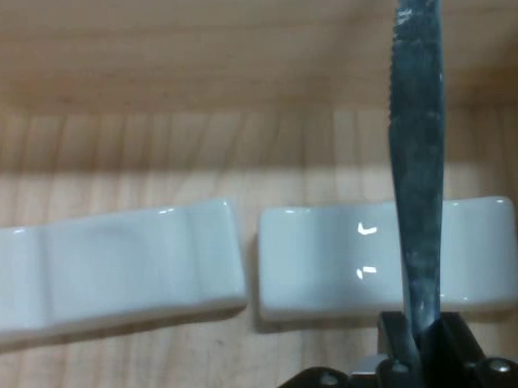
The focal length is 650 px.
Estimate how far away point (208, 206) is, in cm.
26.3
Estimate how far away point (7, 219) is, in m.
0.286
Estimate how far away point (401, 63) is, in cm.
17.5
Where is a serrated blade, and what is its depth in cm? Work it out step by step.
Position in the image: (415, 130)
Edge pixels: (392, 161), (443, 161)
Apparent span = 443 - 392 = 51 px
True span ≈ 1.4 cm
Depth = focal length × true span / apparent span = 650 × 1.4 / 51 = 17.8 cm
